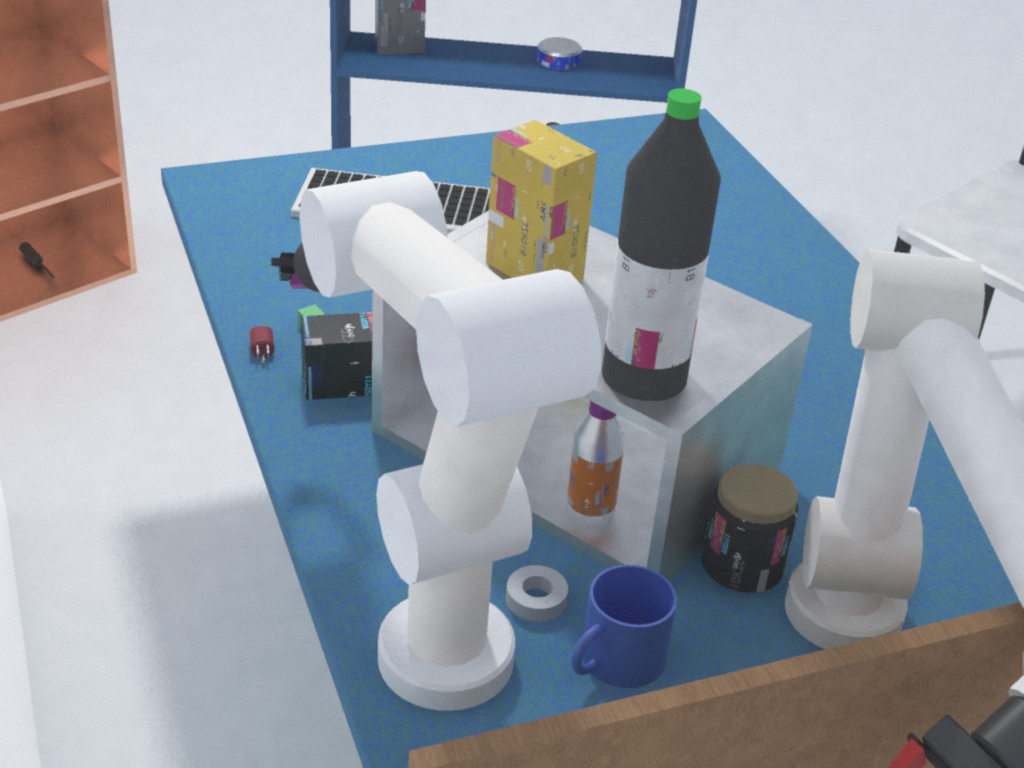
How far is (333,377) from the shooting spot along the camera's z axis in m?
1.769

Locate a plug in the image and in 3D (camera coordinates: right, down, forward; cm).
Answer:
[261, 342], at (-31.3, -5.2, 183.1)

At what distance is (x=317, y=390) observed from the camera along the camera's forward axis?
1.776 metres

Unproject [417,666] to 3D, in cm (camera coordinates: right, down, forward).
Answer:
(-9.0, 27.0, 140.3)

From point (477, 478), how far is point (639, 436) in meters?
0.551

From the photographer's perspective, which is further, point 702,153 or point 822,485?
point 822,485

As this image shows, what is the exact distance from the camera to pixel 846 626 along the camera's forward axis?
1482mm

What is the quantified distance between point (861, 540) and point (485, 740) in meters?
0.493

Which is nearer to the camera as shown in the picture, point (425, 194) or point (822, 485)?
point (425, 194)

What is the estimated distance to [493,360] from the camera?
3.546 feet

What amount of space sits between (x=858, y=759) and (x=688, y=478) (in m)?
0.323

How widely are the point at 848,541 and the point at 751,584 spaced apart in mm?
142

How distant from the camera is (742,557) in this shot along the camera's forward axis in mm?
1526

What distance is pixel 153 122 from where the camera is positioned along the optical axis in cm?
369.2

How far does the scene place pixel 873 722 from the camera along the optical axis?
4.233ft

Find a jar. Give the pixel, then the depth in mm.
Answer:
(750, 528), 1502 mm

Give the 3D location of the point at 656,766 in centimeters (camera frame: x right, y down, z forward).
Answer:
(12.0, 31.7, 121.3)

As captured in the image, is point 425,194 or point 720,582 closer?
point 425,194

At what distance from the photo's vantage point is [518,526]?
1.316m
